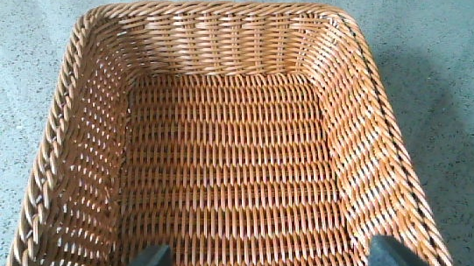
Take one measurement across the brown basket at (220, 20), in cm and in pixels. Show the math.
True size ≈ 24.7 cm
Edges: (25, 194), (424, 194)
Size in the image = 424 − 25 = 399 px
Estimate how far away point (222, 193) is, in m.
0.333
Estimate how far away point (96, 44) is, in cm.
36.5
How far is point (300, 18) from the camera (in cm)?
39.9
